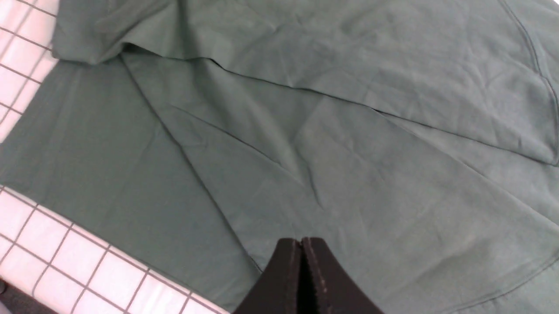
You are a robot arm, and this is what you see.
Query: What's the distance from my viewpoint to the point at 487,36?
Result: I'd say 39.6 cm.
Query: What distance separates the point at 253,190 from the camera?
Result: 38.9 cm, roughly.
Query: Is the point at 476,84 nearer than 50 cm to the camera or not?
Result: Yes
